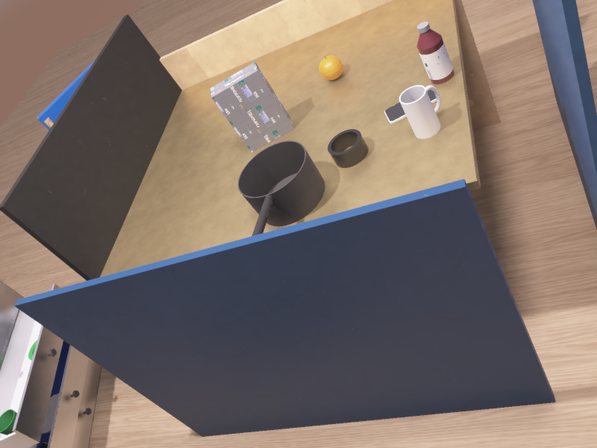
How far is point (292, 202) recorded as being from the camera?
4.557ft

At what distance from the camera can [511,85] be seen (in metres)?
2.410

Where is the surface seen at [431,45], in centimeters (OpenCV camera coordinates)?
(34.1, -45.8, 144.0)

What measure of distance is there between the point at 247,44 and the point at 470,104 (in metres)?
0.913

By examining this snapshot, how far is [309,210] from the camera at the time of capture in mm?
1422

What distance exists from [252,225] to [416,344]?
0.519 meters

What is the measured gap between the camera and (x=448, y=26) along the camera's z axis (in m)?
1.684

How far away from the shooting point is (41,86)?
6.109 metres

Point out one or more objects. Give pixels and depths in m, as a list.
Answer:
- mug [421, 110]: 1.341 m
- pot [275, 175]: 1.559 m

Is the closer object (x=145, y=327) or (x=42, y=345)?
(x=145, y=327)

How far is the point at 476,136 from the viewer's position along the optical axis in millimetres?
2309

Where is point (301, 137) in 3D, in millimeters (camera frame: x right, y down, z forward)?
(8, -260, 1679)

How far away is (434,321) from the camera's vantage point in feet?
4.199

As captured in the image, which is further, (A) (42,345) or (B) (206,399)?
(A) (42,345)

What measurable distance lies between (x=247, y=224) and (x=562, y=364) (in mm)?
948

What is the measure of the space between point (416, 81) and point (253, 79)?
0.460 m

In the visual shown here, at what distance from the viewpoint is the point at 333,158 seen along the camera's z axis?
4.836 feet
